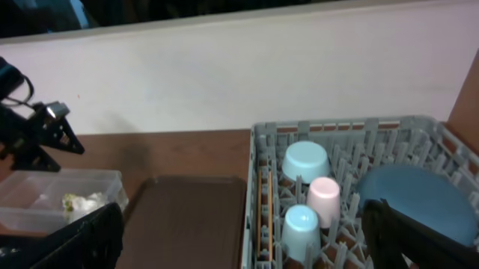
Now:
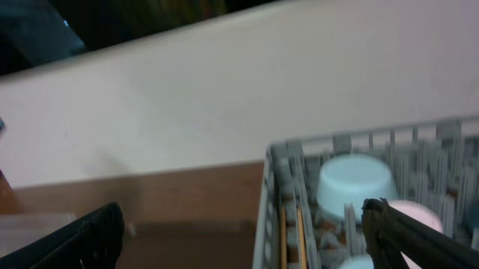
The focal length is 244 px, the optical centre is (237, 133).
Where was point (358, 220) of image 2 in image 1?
[303, 183]
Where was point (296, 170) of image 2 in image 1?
[270, 143]
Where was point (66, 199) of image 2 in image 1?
[85, 152]
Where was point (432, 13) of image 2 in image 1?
[380, 39]
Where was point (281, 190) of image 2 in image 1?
[259, 157]
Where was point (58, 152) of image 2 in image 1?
[70, 111]
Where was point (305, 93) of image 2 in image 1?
[283, 84]
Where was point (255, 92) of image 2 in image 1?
[245, 79]
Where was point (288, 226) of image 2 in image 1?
[263, 182]
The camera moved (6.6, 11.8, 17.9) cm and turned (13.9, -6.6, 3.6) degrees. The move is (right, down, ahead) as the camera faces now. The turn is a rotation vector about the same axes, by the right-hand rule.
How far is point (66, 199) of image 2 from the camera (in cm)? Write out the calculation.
Same point in image 1: (85, 152)
Lens distortion: small
With the camera's turn undone = (85, 152) rotated by (-13.9, 6.6, -3.6) degrees = (118, 220)
Shift in x = 118 - 66 = 52 px
Pixels from centre = 118 - 237 = -119 px
Depth = (focal length * move right - pixels from centre * move ahead) / shift = (244 * 6.6 - (-119) * 17.9) / 52 = (1610.4 - (-2130.1)) / 52 = 3740.5 / 52 = 71.9 cm
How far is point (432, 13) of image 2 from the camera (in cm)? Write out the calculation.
Same point in image 1: (380, 39)
Lens distortion: small
With the camera's turn undone = (380, 39) rotated by (-13.9, 6.6, -3.6) degrees = (405, 88)
Shift in y = 88 - 13 = 75 px
Pixels from centre = 88 - 133 = -45 px
Depth = (focal length * move down - pixels from centre * move ahead) / shift = (244 * 11.8 - (-45) * 17.9) / 75 = (2879.2 - (-805.5)) / 75 = 3684.7 / 75 = 49.1 cm
